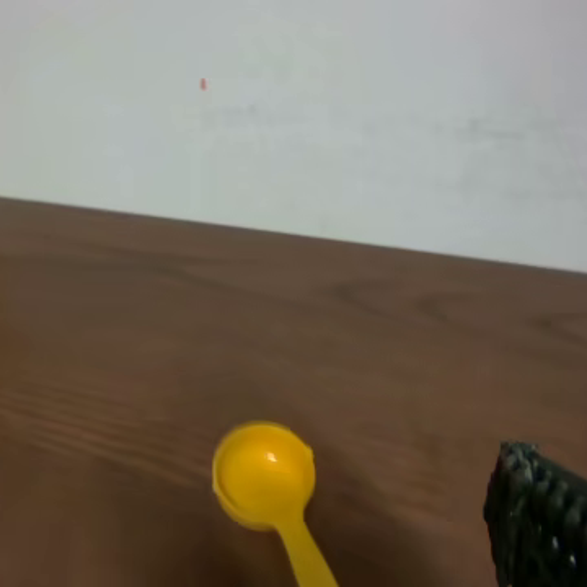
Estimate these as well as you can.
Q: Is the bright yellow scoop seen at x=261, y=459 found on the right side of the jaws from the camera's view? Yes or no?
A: Yes
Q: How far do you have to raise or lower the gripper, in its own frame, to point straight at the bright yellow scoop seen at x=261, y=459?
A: 184 millimeters down
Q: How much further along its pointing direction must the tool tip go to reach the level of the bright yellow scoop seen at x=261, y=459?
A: 200 millimeters
